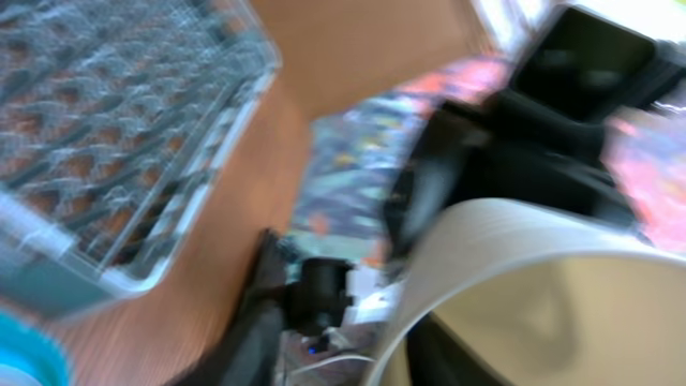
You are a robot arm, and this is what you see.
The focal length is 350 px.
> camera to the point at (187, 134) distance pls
474 millimetres
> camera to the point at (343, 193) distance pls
1053 millimetres
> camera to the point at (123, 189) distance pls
380 millimetres
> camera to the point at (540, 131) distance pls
154 millimetres
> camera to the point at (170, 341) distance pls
385 millimetres
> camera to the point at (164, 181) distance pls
418 millimetres
